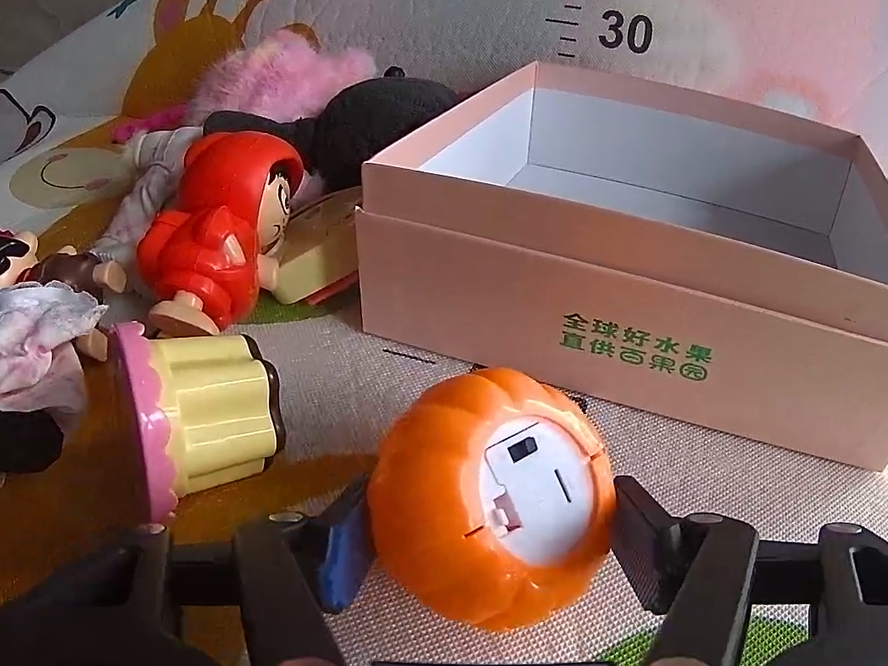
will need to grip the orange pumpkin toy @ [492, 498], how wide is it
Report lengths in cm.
Around 4.8 centimeters across.
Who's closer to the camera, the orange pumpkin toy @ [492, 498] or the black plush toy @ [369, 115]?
Closer: the orange pumpkin toy
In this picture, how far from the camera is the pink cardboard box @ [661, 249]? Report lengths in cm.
Depth: 17.5 centimeters.
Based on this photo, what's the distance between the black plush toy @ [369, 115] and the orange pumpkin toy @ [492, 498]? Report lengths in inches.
~7.8 inches
